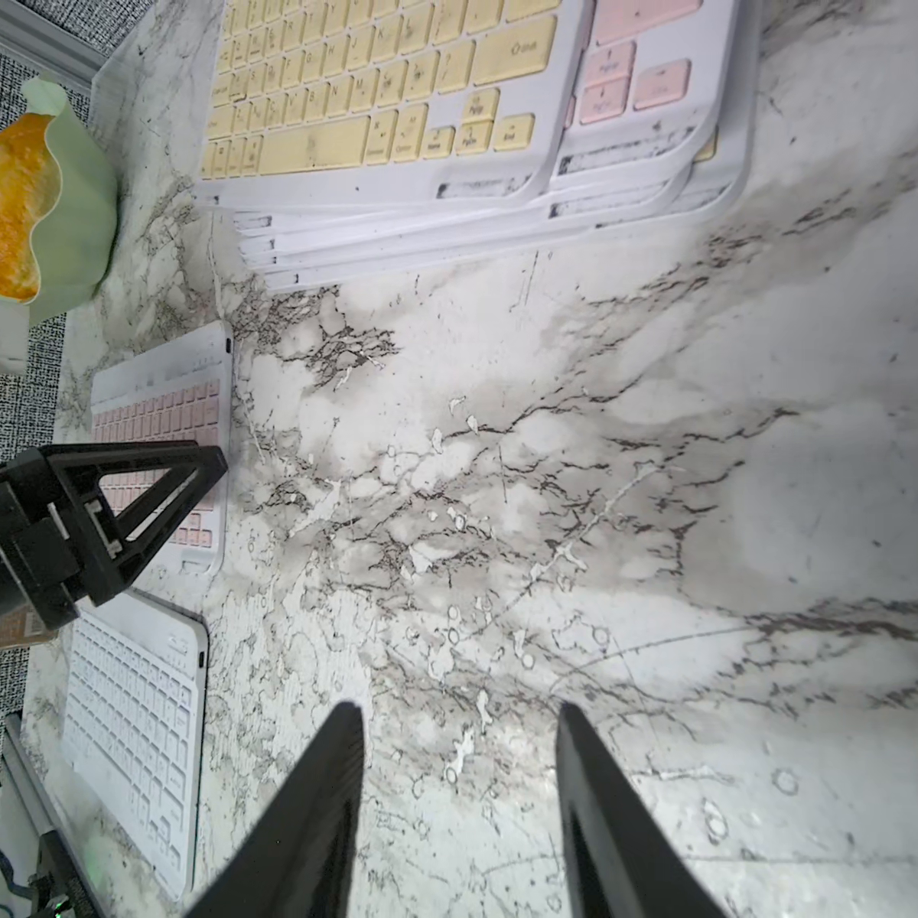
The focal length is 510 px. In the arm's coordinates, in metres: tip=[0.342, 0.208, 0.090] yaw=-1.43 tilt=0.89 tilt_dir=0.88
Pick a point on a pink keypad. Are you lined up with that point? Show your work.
Pink keypad: pixel (187, 415)
Going straight down, the gripper lands at: (627, 660)
Offset right in the picture ~ -0.311 m
Offset up in the picture ~ 0.109 m
Picture right, in the arm's axes = (cos(yaw), sin(yaw)) = (cos(-1.43), sin(-1.43)) = (0.140, -0.990)
Picture up, in the arm's axes = (-sin(yaw), cos(yaw)) = (0.990, 0.140)
Move = offset right * picture right + offset up * picture up = -0.311 * (0.140, -0.990) + 0.109 * (0.990, 0.140) = (0.064, 0.323) m
Goal = tip + move = (0.342, 0.208) + (0.064, 0.323) = (0.406, 0.531) m
Distance to move = sqrt(0.064**2 + 0.323**2) = 0.329 m
Lined up (within 0.02 m)? 0.329 >= 0.02, so no
